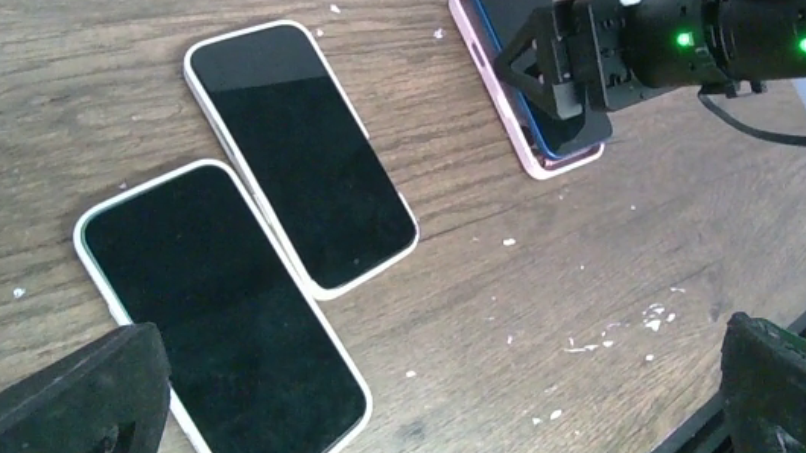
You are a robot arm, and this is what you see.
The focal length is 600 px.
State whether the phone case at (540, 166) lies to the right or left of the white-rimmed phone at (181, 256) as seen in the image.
right
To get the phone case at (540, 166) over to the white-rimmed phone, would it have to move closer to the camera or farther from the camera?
closer
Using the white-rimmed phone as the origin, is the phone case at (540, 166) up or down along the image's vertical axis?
up
